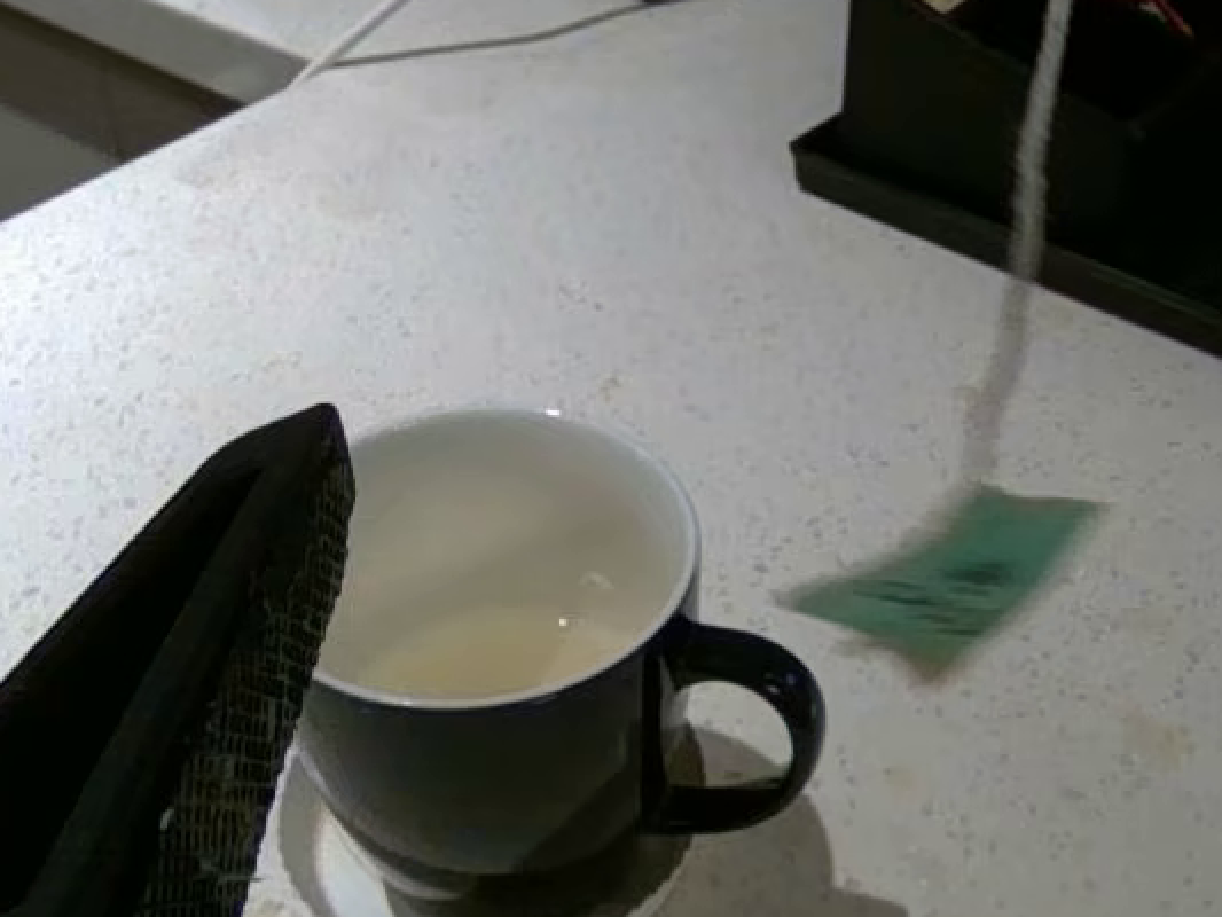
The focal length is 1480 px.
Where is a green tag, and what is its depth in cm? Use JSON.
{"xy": [948, 588], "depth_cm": 44.4}
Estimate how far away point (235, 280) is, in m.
0.537
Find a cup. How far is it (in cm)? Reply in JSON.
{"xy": [519, 649], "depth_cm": 29.6}
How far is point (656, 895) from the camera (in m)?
0.347
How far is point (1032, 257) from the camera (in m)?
0.537
